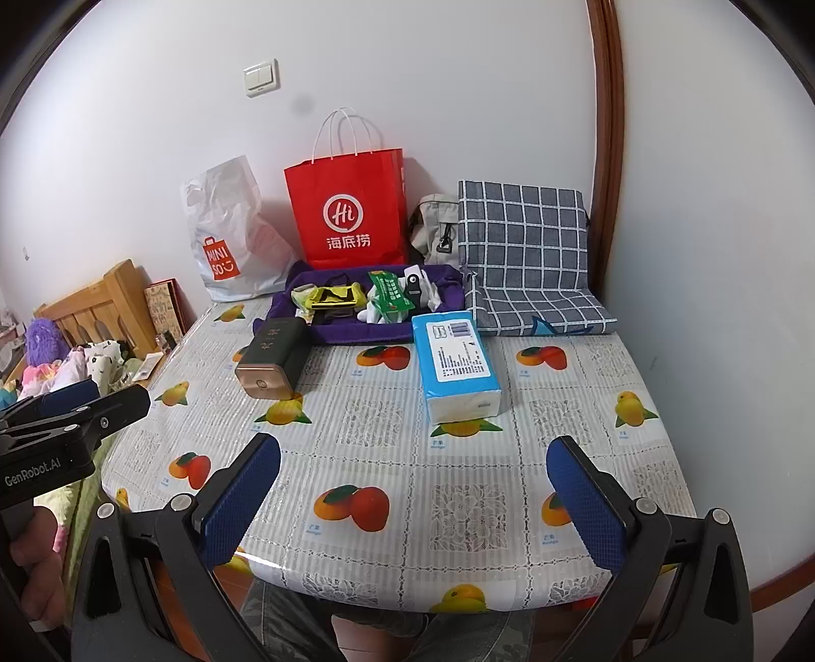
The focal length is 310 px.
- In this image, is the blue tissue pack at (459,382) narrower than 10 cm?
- yes
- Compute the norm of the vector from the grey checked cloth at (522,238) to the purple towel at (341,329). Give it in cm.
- Approximately 37.6 cm.
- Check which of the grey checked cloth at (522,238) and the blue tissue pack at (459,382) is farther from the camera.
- I think the grey checked cloth.
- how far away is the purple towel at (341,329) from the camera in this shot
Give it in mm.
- Estimated at 495 mm.
